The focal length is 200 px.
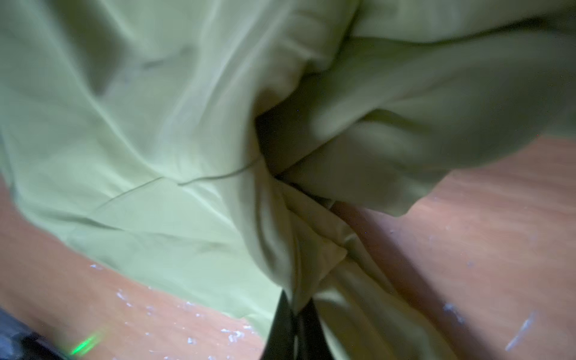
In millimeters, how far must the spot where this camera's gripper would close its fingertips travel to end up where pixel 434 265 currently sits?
106

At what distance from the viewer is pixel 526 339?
0.131 m

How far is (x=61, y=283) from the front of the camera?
0.278 m

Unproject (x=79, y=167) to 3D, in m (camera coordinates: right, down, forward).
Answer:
(-0.166, -0.007, 0.156)

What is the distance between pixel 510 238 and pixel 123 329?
40.6 centimetres

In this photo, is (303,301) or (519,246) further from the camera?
(519,246)

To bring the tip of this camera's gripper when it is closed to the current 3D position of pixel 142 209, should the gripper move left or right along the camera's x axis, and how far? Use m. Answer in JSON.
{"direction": "left", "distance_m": 0.116}

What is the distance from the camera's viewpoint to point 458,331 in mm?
141

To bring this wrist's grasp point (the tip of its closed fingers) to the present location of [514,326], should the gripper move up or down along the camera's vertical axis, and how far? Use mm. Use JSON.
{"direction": "down", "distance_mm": 41}

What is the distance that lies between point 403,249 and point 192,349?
251 millimetres

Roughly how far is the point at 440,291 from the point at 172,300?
253 millimetres

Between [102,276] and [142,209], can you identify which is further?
[102,276]

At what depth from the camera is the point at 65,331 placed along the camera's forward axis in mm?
301

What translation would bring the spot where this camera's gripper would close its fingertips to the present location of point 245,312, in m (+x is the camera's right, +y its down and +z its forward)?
(-0.042, 0.060, 0.081)

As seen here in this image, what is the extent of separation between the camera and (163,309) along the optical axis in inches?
8.98

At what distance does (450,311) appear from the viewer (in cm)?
14.0

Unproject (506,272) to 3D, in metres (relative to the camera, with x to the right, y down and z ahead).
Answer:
(0.134, 0.056, 0.126)

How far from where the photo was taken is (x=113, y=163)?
0.482 ft

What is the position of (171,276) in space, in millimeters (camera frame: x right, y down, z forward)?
(-110, 83, 180)

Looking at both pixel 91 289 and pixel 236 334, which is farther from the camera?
pixel 91 289

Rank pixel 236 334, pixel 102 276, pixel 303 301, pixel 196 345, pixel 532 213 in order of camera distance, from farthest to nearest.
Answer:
pixel 102 276 > pixel 196 345 > pixel 236 334 > pixel 532 213 > pixel 303 301

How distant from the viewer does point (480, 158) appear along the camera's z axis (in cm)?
11.1

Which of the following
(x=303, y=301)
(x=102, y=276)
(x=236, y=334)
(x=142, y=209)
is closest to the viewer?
(x=303, y=301)

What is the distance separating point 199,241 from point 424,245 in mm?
163

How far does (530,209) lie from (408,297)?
3.53 inches

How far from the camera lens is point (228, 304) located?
176 mm

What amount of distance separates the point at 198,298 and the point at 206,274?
0.041 metres
